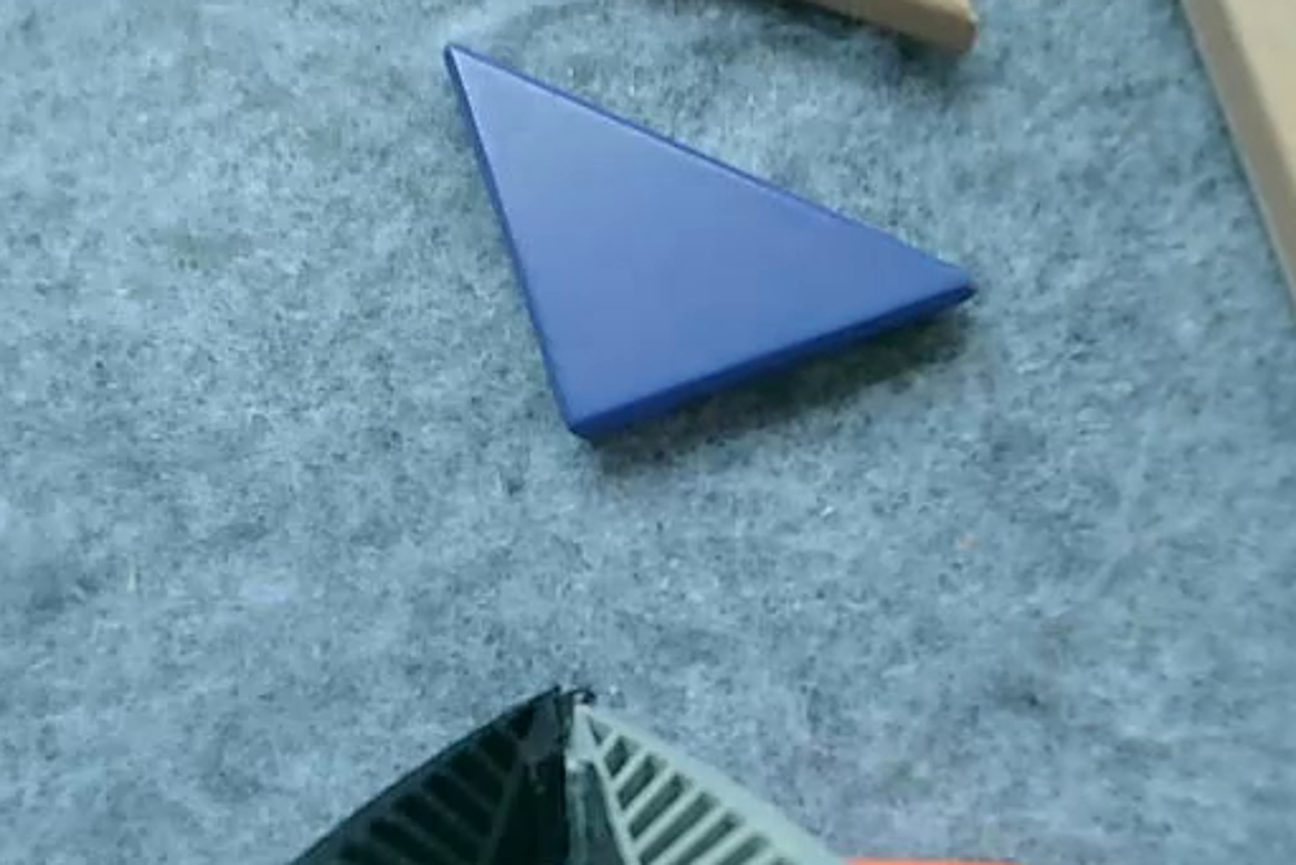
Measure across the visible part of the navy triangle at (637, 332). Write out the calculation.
Actual size ≈ 3.3 cm
Opposite edges: (592, 437), (713, 161)
Size in pixels = √((713 − 592)² + (437 − 161)²) = 301 px
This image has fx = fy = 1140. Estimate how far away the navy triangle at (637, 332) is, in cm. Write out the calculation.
Distance from the camera = focal length × actual size ÷ size in pixels = 1140 × 3.3 ÷ 301 = 12.5 cm
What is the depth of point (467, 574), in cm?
13.5
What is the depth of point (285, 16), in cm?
14.2
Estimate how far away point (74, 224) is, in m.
0.143
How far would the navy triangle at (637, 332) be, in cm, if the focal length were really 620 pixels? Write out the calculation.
Distance from the camera = focal length × actual size ÷ size in pixels = 620 × 3.3 ÷ 301 = 6.8 cm
